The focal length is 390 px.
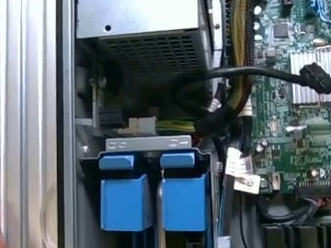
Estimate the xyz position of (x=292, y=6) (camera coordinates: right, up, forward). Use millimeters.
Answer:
(107, 98, 337)

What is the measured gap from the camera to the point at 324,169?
0.317 m

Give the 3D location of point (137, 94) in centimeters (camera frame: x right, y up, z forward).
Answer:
(-2.0, 2.1, 28.6)

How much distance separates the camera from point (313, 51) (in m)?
0.332

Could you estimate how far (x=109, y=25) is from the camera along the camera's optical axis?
0.206 m

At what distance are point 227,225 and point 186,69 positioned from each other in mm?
106

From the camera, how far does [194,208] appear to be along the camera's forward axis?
194 millimetres

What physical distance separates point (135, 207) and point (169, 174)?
0.024m

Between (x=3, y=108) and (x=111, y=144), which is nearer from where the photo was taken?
(x=111, y=144)

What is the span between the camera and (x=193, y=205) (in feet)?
0.637

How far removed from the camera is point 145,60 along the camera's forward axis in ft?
0.794

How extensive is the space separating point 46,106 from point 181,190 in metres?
0.240

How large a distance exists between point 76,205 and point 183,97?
138 millimetres

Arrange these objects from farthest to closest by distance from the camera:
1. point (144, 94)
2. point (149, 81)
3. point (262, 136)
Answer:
point (262, 136) > point (144, 94) > point (149, 81)

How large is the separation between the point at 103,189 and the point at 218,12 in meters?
0.222

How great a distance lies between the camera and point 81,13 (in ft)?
0.686

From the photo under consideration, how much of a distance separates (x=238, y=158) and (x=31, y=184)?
0.217 m

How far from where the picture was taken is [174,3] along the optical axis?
0.662 feet

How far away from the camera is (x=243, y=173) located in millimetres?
265

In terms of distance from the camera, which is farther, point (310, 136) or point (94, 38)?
point (310, 136)

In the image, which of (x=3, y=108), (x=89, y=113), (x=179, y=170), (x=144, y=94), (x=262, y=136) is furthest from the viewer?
(x=3, y=108)

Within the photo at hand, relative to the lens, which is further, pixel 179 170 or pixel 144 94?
pixel 144 94

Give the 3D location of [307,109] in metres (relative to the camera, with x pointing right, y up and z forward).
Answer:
(0.118, 0.011, 0.326)
